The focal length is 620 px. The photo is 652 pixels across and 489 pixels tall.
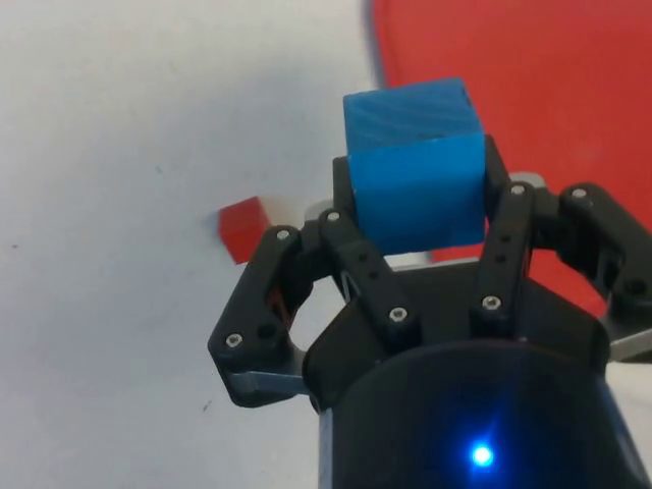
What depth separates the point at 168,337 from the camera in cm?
49.8

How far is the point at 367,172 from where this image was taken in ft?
0.647

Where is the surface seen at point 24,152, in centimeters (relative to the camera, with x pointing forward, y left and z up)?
(38.0, 18.4, 6.3)

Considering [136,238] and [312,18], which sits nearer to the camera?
[312,18]

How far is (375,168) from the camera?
19.6 cm

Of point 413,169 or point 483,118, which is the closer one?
point 413,169

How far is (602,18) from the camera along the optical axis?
376mm

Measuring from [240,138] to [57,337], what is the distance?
224mm

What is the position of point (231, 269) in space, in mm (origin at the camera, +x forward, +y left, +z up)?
(462, 72, -10)

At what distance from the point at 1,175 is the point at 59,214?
4.1 centimetres

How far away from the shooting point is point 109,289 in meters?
0.458

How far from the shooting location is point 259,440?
0.607 m

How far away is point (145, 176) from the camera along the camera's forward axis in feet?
1.319

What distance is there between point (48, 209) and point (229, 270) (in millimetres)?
129

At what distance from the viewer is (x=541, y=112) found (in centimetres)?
41.1

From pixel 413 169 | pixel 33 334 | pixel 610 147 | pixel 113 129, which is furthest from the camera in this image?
pixel 33 334

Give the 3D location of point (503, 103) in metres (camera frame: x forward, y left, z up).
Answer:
(0.403, -0.114, 0.098)

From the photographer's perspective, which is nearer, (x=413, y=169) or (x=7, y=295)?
(x=413, y=169)

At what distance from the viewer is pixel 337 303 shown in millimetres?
501

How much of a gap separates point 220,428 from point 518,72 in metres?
0.403

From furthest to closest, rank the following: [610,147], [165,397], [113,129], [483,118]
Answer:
1. [165,397]
2. [610,147]
3. [483,118]
4. [113,129]

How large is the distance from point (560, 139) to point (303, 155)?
0.177m

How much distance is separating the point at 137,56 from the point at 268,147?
94 millimetres
